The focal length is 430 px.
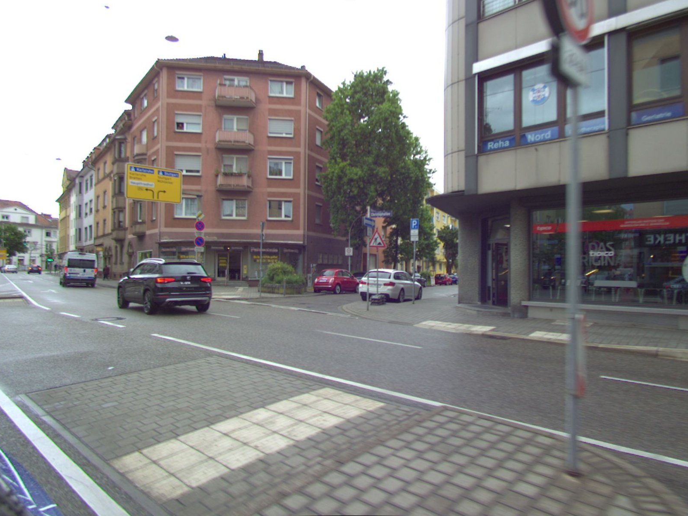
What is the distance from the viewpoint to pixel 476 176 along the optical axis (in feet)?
39.0

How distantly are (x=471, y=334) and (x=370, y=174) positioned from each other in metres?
22.1

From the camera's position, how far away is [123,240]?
4182 centimetres

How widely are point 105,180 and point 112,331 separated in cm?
4459

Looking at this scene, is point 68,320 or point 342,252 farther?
point 342,252

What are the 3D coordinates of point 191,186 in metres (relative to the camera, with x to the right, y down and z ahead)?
(-11.62, -5.31, 33.13)

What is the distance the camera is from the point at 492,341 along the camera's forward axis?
10168mm

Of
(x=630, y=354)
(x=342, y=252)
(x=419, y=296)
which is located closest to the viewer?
(x=630, y=354)

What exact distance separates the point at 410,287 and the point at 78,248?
5831cm

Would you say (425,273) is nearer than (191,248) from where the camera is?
No

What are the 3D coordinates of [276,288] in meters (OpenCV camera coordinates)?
(-3.75, 1.63, 23.92)

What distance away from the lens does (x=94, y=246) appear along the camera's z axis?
5459cm

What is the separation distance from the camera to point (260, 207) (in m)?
33.7

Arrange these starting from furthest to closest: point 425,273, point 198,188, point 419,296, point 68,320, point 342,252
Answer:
point 425,273, point 342,252, point 198,188, point 419,296, point 68,320

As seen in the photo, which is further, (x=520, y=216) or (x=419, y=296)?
(x=419, y=296)

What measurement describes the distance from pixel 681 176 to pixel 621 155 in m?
1.21

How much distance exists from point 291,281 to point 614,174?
56.2 feet

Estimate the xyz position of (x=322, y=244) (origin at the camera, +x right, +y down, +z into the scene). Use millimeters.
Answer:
(-1807, -1097, 36872)

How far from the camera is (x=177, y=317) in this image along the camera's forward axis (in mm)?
11700

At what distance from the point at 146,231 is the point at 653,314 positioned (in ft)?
115

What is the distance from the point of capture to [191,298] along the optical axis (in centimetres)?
1189

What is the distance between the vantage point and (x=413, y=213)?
1394 inches

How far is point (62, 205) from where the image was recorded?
79.9 metres
